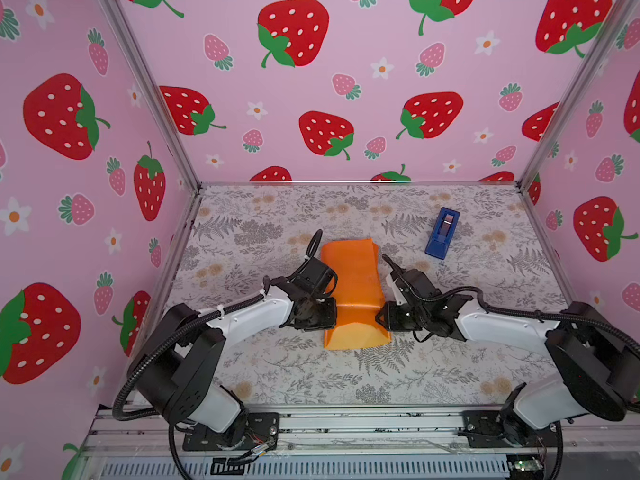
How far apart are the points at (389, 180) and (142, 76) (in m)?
0.828
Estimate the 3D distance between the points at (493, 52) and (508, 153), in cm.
38.1
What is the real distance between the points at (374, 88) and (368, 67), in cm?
6.3
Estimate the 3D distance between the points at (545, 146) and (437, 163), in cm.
34.4
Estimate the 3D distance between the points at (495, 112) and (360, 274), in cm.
65.0
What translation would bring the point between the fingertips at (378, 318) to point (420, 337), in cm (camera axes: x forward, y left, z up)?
-0.2, -10.8, -4.8
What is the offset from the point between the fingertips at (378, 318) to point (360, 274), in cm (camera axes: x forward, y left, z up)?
2.8, 4.6, 11.0
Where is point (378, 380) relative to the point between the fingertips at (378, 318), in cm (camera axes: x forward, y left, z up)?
-5.9, 0.7, -13.1
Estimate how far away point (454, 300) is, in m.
0.676
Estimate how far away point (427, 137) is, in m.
1.135
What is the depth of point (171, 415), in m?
0.433
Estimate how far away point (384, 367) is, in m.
0.844
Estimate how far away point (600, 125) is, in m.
0.916
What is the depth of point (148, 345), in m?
0.466
